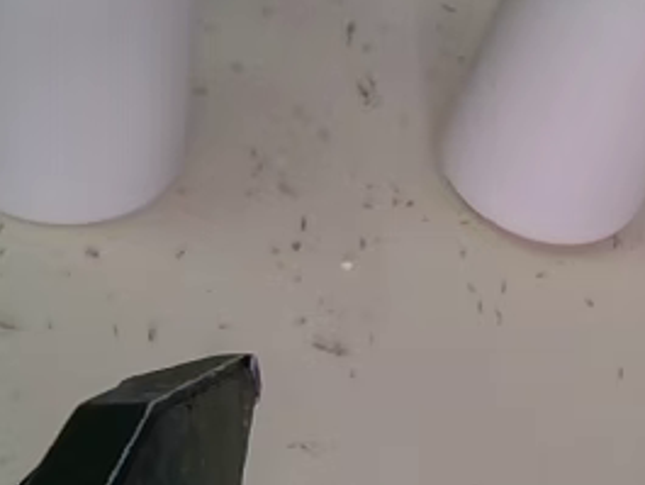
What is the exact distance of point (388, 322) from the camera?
320 millimetres

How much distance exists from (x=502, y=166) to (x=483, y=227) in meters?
0.03

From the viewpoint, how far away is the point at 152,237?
324 mm

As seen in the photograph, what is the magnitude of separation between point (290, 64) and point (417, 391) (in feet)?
0.50

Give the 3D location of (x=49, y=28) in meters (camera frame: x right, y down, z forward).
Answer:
(-0.068, -0.055, 0.263)

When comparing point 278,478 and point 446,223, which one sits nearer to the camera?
point 278,478

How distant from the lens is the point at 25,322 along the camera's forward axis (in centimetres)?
29.6

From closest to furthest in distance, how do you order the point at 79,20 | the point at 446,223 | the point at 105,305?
the point at 79,20 → the point at 105,305 → the point at 446,223

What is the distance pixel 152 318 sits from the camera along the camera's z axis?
11.98 inches

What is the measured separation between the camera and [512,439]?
11.74 inches

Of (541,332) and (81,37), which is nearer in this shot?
(81,37)

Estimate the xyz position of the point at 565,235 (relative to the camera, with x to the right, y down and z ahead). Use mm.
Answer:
(88, -3, 342)

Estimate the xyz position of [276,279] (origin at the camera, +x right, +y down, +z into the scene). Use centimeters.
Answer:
(-1.4, 1.2, 32.3)

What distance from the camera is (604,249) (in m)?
0.36

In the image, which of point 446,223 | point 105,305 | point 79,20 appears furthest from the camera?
point 446,223

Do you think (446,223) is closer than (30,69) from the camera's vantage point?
No

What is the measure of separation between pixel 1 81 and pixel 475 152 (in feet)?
0.50

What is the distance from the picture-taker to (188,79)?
0.31 m

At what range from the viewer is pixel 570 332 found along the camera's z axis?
330 millimetres

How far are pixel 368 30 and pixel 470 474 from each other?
20.5 cm

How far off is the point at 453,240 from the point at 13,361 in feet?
0.49

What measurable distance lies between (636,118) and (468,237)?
7.6cm

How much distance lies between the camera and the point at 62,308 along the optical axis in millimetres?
301
